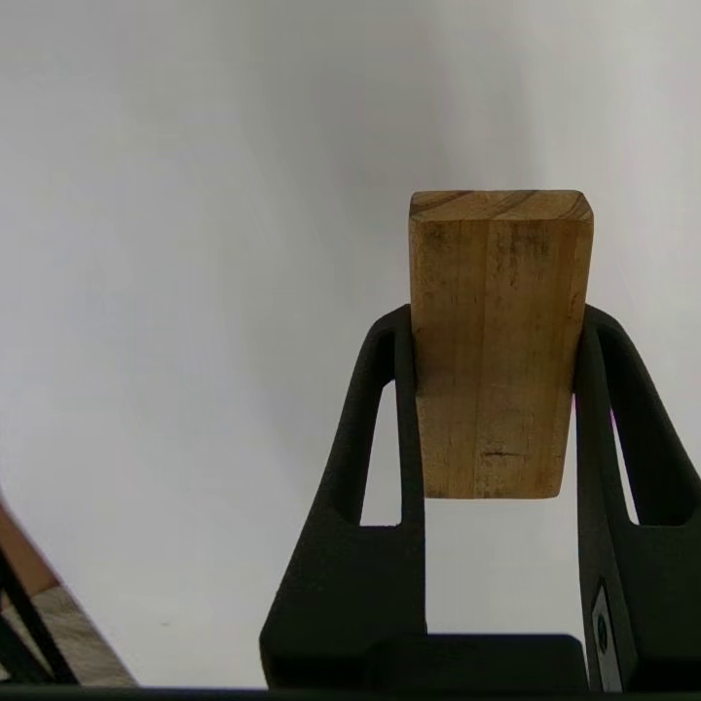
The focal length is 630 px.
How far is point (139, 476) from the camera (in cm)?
29.0
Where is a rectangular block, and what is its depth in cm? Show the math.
Pixel: (507, 390)
Edges: (415, 344), (576, 344)
Apparent size = 576 − 415 = 161 px
Real size ≈ 3.0 cm
Distance from the camera = focal length × real size / apparent size = 630 × 3.0 / 161 = 11.7 cm
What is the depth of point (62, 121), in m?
0.223
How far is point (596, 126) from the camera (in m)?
0.226
